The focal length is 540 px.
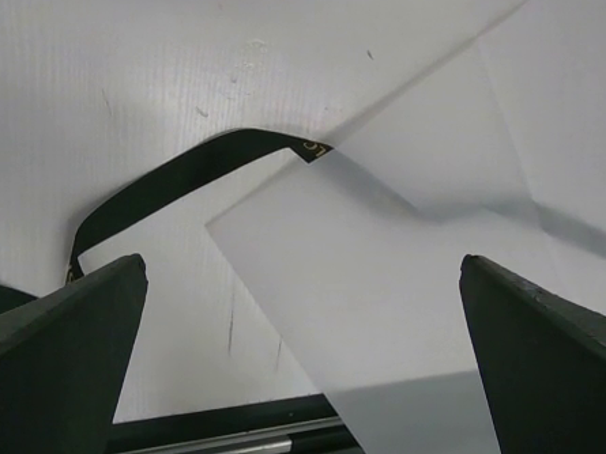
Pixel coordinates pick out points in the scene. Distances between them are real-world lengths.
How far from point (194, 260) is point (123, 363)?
0.23 meters

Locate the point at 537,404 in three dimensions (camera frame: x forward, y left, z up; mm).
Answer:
(101, -44, -33)

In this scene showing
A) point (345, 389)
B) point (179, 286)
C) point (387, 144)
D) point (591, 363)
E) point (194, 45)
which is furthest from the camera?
point (345, 389)

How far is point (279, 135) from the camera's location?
35.9cm

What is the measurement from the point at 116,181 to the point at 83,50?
0.254ft

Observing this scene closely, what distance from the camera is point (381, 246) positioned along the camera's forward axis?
1.385 ft

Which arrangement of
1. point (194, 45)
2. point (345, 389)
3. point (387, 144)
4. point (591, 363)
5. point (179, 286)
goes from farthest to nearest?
point (345, 389), point (387, 144), point (179, 286), point (194, 45), point (591, 363)

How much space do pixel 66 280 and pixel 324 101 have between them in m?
0.20

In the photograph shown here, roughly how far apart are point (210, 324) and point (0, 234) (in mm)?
145

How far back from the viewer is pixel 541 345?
0.321 ft

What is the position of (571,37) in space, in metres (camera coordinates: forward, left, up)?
(0.449, -0.232, 0.164)

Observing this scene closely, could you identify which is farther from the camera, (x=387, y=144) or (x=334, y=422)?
(x=334, y=422)

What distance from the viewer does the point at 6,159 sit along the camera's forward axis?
297mm

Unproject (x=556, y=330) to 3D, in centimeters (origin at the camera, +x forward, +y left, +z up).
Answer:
(9.2, -4.4, -1.8)

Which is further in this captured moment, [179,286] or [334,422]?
[334,422]

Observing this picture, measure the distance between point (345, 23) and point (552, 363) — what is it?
12.32 inches

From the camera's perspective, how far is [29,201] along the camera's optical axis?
30.8 cm

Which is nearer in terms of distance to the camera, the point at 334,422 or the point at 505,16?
the point at 505,16

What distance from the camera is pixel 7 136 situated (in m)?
0.29

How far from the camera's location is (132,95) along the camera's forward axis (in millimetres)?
316

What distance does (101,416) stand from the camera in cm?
11.9

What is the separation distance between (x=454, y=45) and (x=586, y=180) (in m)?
0.21

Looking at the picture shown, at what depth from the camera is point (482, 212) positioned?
1.503 ft
